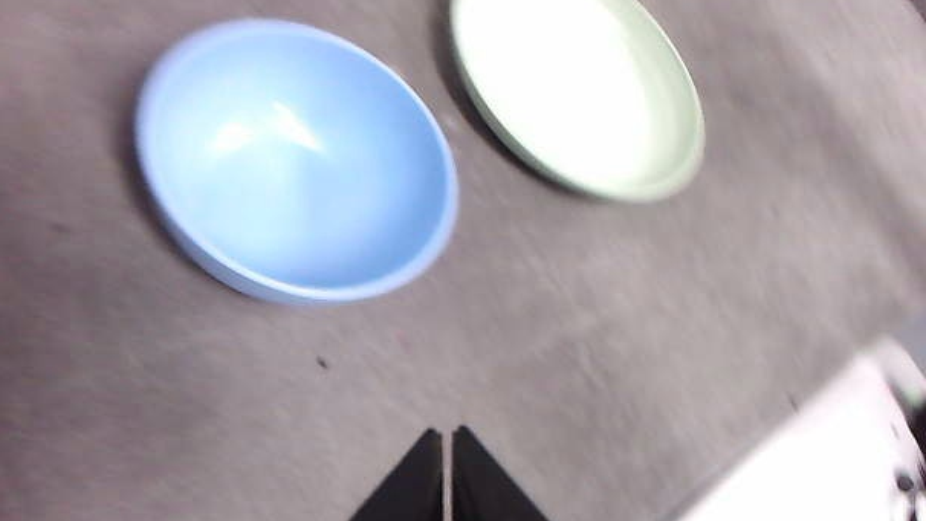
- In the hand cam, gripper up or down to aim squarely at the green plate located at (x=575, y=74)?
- Up.
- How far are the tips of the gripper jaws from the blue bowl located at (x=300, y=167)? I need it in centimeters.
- 25.2 centimetres.
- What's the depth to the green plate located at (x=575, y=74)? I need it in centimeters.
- 49.2 centimetres.
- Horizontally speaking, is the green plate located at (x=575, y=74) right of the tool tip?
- Yep.
